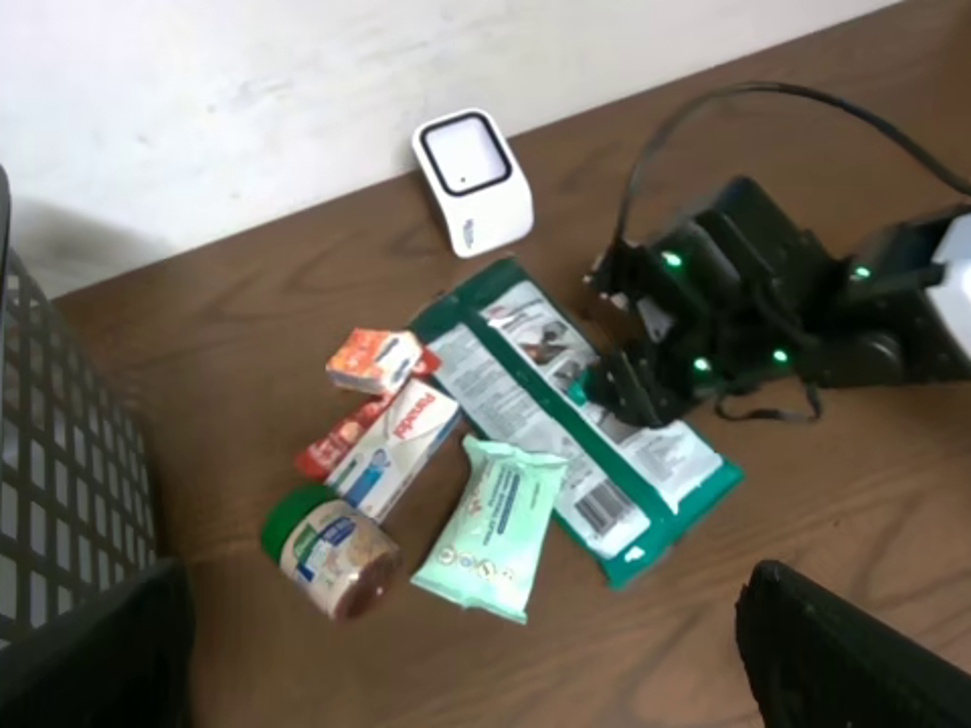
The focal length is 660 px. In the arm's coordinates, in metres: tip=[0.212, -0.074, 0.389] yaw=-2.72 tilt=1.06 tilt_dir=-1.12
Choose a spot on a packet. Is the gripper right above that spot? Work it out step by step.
Packet: at (480, 567)
Going straight down, the gripper lands: below the picture
Offset right in the picture ~ -0.010 m
Offset up in the picture ~ 0.123 m
Picture right, in the arm's axes = (cos(yaw), sin(yaw)) = (cos(-2.72), sin(-2.72)) = (-0.912, -0.409)
Picture up, in the arm's axes = (-sin(yaw), cos(yaw)) = (0.409, -0.912)
Move = offset right * picture right + offset up * picture up = -0.010 * (-0.912, -0.409) + 0.123 * (0.409, -0.912) = (0.059, -0.108) m
Target = tip + move = (0.212, -0.074) + (0.059, -0.108) = (0.271, -0.182) m
Distance to move = sqrt(0.059**2 + (-0.108)**2) = 0.123 m
Lined up (within 0.02 m)? 0.123 >= 0.02, so no
